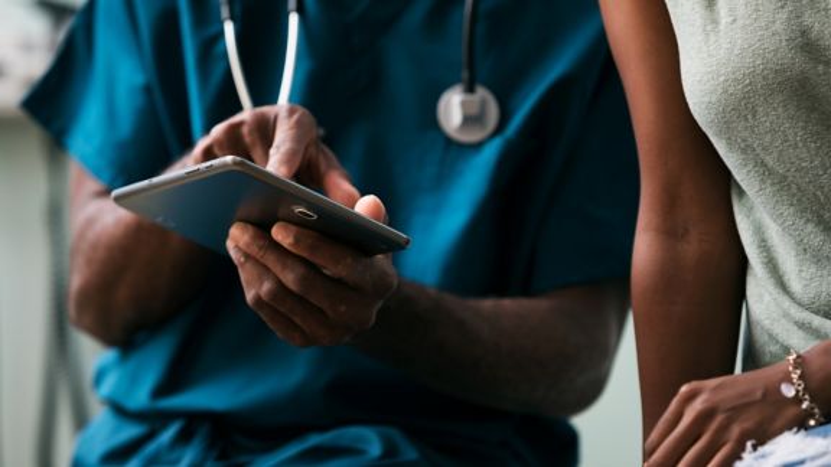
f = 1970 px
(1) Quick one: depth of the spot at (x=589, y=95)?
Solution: 1.52 meters
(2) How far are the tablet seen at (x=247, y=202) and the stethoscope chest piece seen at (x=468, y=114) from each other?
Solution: 0.33 meters
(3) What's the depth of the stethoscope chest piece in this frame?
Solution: 1.50 meters
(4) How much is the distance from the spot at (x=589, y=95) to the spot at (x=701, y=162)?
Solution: 0.26 meters
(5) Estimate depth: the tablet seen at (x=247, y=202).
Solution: 1.21 meters
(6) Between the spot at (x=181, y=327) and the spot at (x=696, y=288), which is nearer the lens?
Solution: the spot at (x=696, y=288)
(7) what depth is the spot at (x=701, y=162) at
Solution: 1.27 meters
